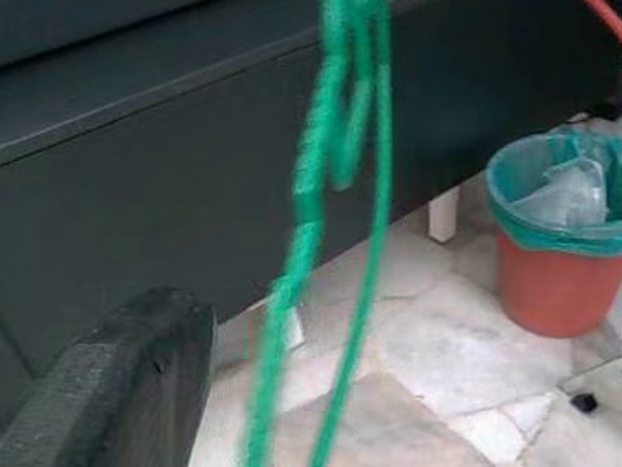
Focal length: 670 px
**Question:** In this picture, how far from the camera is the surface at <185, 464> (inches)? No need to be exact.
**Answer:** ~4 inches.

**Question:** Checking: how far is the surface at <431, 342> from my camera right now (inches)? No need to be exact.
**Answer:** ~44 inches.

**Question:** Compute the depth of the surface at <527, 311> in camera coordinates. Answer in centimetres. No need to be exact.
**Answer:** ~108 centimetres.

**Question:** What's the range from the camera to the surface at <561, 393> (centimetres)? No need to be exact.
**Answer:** ~100 centimetres.

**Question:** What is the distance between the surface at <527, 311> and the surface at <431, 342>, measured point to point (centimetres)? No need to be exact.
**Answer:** ~17 centimetres.

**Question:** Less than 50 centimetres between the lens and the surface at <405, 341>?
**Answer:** No.

